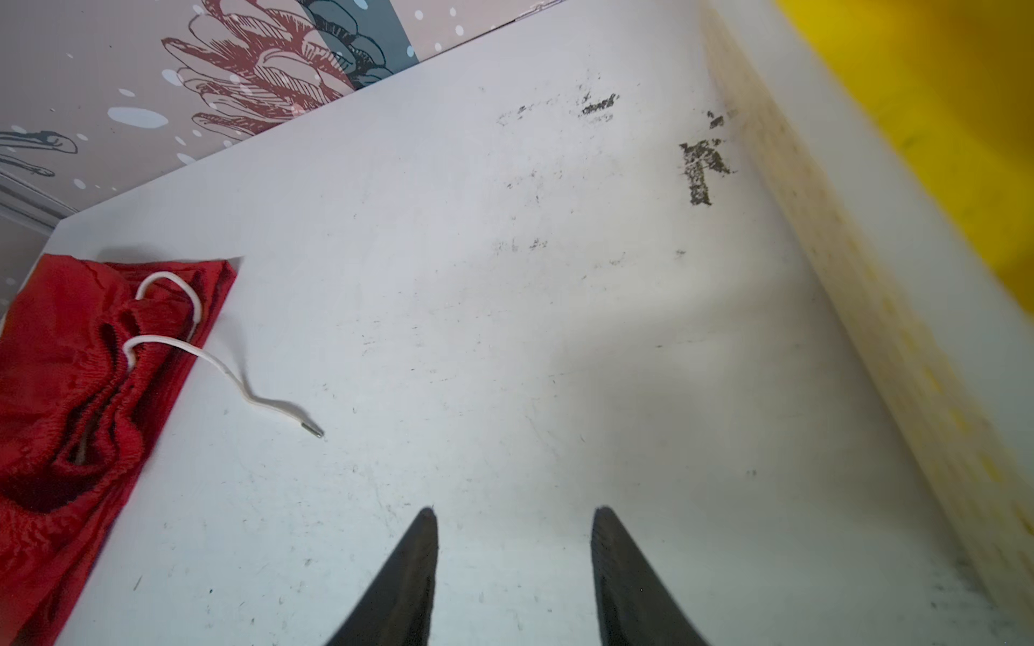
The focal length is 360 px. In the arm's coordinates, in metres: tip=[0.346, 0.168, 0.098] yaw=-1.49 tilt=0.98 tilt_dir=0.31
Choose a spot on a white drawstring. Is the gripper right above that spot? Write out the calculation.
White drawstring: at (134, 342)
Where the gripper would land: (572, 521)
Error right in the image ≈ -0.342 m
Error up in the image ≈ 0.124 m
Image right, in the arm's axes = (cos(yaw), sin(yaw)) = (cos(-1.49), sin(-1.49)) = (0.081, -0.997)
Image up, in the arm's axes = (-sin(yaw), cos(yaw)) = (0.997, 0.081)
Move = error right × image right + error up × image up = -0.342 × (0.081, -0.997) + 0.124 × (0.997, 0.081) = (0.096, 0.351) m
Target = tip + move = (0.346, 0.168) + (0.096, 0.351) = (0.442, 0.519) m
Distance to move = √(0.096² + 0.351²) = 0.364 m
Lined up (within 0.02 m)? 0.364 ≥ 0.02, so no
